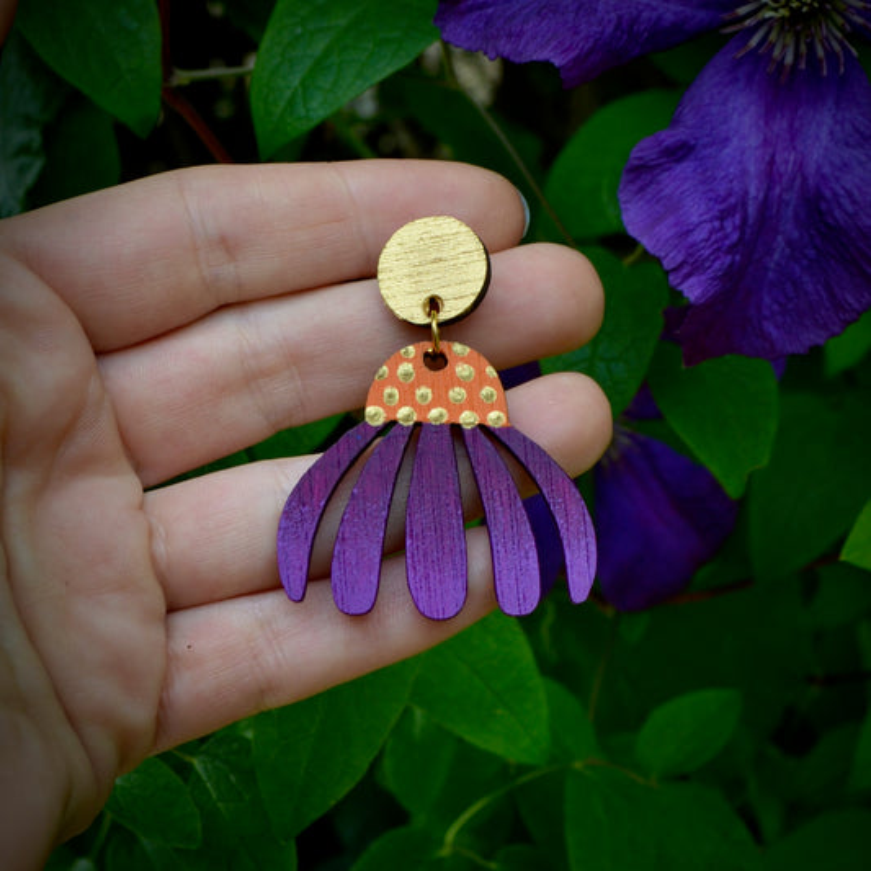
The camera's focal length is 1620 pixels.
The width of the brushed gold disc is 0.6 inches.
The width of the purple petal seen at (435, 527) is 0.3 inches.
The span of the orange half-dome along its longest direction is 0.8 inches.
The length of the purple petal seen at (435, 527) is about 1.1 inches.
